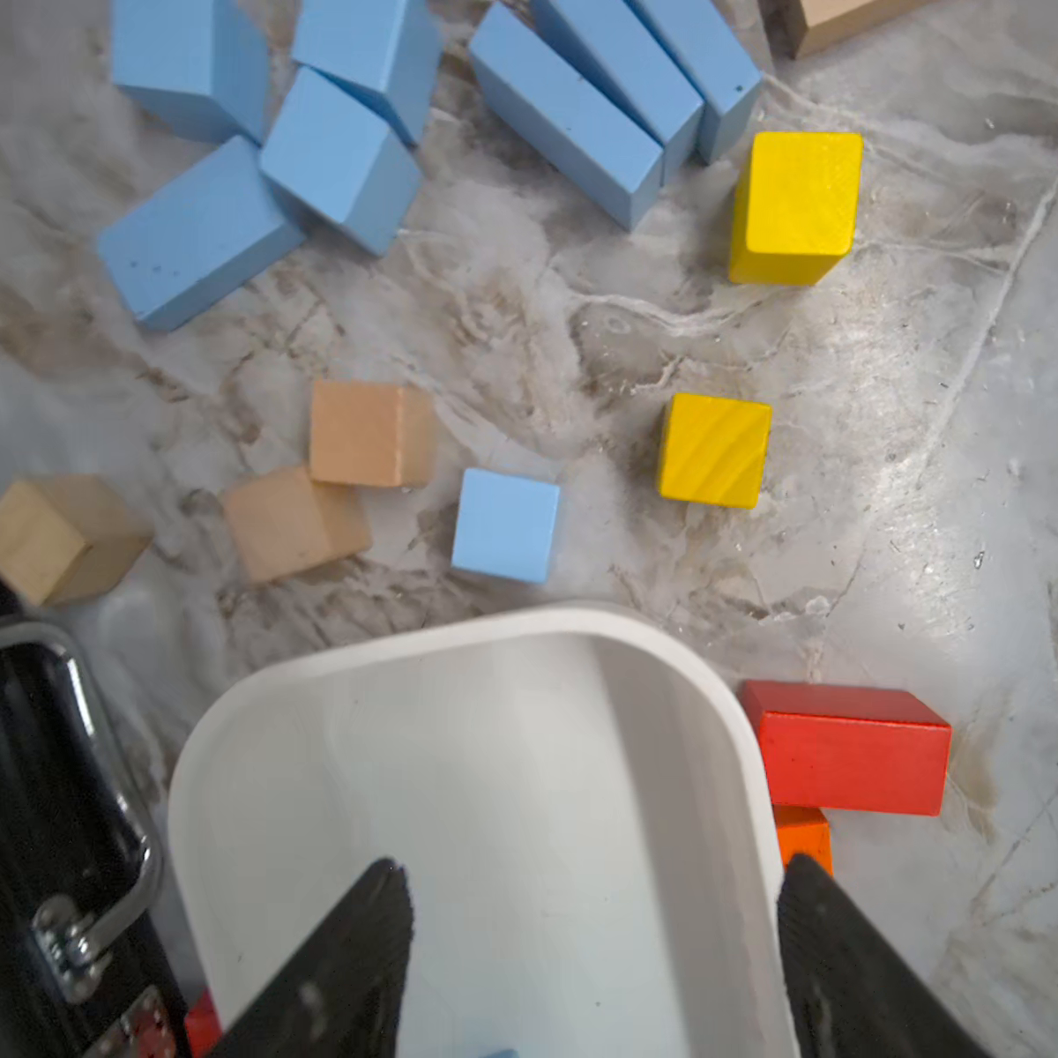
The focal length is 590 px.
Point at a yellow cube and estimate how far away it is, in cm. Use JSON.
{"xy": [795, 196], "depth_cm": 16.8}
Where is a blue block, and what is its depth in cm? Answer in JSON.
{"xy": [213, 229], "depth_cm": 19.5}
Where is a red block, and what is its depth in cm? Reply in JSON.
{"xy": [854, 747], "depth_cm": 18.7}
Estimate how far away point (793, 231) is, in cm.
16.9
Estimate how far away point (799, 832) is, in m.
0.205
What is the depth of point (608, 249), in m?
0.202
